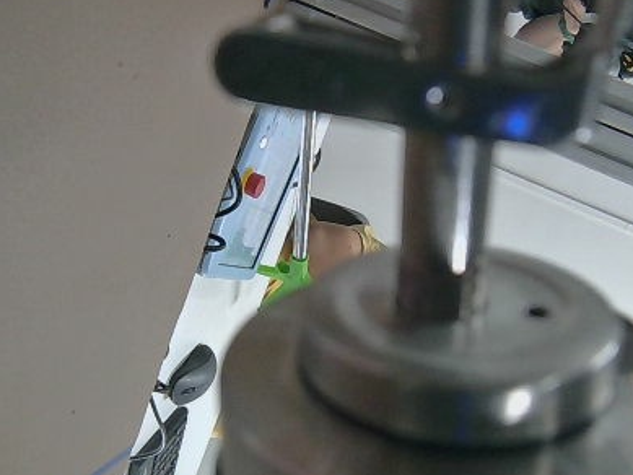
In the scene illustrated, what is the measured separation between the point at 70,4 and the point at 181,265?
0.286 metres

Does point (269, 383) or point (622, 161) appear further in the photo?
point (622, 161)

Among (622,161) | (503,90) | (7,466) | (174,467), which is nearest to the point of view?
(503,90)

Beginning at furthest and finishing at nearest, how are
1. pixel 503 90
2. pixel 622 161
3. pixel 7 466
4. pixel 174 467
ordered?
1. pixel 174 467
2. pixel 622 161
3. pixel 7 466
4. pixel 503 90

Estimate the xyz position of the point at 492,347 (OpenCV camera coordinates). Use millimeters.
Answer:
(33, 21, 141)

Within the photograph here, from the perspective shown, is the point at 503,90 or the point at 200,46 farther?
the point at 200,46

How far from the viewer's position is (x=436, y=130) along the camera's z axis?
13.6cm

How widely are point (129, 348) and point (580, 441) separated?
0.469 m

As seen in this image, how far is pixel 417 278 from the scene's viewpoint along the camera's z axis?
15.2cm

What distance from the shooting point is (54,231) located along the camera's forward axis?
15.72 inches

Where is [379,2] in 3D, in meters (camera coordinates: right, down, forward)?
(0.045, -0.165, 0.541)

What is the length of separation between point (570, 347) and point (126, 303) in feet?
1.391

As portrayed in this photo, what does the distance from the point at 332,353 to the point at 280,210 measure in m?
0.956

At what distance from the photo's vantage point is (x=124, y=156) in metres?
0.439

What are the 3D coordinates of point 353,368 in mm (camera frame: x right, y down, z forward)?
(7, 24, 139)

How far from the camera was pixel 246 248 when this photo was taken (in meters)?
1.006

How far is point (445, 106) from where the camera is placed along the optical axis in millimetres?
135

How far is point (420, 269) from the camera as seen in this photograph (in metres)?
0.151

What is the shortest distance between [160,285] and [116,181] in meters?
0.147

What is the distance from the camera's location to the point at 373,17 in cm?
54.3

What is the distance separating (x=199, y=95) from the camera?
500 millimetres

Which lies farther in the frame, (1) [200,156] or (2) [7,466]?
(1) [200,156]

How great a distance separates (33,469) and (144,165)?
0.215m
